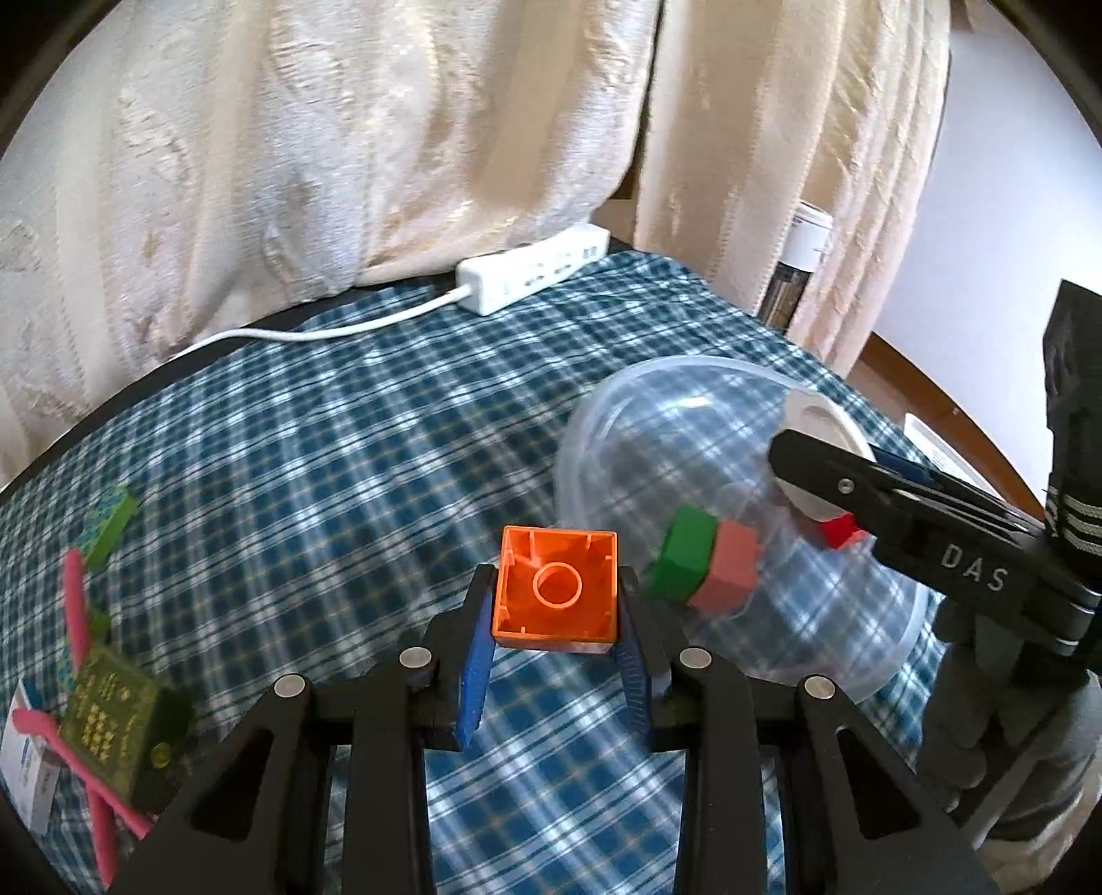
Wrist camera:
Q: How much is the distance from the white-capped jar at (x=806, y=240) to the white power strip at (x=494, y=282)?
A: 18.7 inches
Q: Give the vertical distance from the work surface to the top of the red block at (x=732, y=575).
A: 1.3 inches
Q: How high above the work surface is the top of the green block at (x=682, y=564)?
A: 1.3 inches
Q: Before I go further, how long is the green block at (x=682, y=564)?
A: 1.7 inches
